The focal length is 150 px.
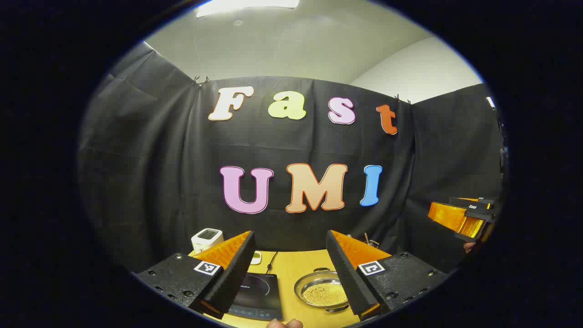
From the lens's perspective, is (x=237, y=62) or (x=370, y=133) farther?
(x=237, y=62)

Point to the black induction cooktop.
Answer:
[255, 294]

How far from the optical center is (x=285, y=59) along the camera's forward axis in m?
1.24

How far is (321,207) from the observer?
786 millimetres

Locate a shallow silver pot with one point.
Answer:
[321, 291]

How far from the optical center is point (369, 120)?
82.0 cm

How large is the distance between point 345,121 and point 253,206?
79.2 centimetres

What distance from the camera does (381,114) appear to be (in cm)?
82.5

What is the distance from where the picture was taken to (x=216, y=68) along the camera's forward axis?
1.14 metres

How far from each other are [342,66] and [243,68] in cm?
120.5

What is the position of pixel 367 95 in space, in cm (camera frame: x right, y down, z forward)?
(53.9, -58.6, 83.0)

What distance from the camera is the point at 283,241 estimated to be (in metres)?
0.77

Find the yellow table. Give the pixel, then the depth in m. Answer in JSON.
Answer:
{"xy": [291, 269], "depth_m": 0.585}

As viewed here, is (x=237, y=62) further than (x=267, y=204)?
Yes

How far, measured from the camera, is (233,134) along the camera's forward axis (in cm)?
78.5

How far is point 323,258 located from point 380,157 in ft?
2.60

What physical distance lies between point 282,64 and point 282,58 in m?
0.12

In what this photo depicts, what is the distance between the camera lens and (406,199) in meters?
0.80

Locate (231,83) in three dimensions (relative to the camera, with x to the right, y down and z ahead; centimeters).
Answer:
(-43.4, -67.8, 80.2)
